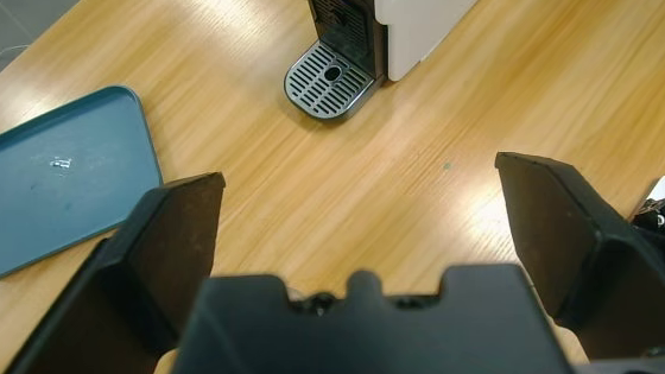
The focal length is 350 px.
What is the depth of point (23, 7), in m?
1.456
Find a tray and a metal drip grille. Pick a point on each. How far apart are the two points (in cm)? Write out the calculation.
Tray: pixel (59, 178), depth ≈ 39.6 cm
Metal drip grille: pixel (325, 86), depth ≈ 38.1 cm
Difference in the image plane ≈ 31.9 cm
Depth difference = 39.6 − 38.1 = 1.5 cm
Distance = √(difference in the image plane² + depth difference²) = √(31.9² + 1.5²) = 31.9 cm
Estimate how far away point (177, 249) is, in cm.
9.2
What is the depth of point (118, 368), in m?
0.073
